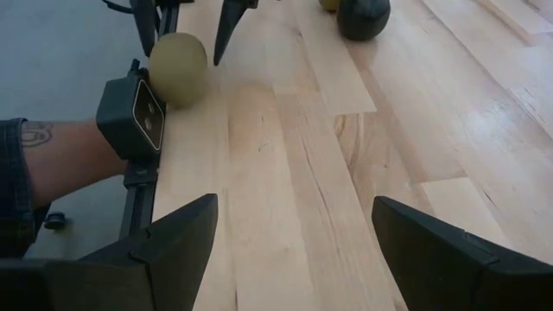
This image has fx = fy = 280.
Find the real distance, not the image one, between the surface at x=537, y=119 and the surface at x=95, y=48. Measure in millimetres.
Answer:
2035 millimetres
What's the camera's distance to the surface at x=448, y=278, in millimetres?
Answer:
67 millimetres
I'm trying to tell which is farther from the camera, the surface at x=537, y=119 or the surface at x=95, y=48.
Answer:
The surface at x=95, y=48
hey which is further back, the surface at x=543, y=163 or the surface at x=461, y=224
Answer:
The surface at x=543, y=163
What's the camera's distance to the surface at x=242, y=13, in millimetres?
Answer:
263 millimetres
Camera distance of the surface at x=232, y=136, in millimetres?
Answer:
242 millimetres
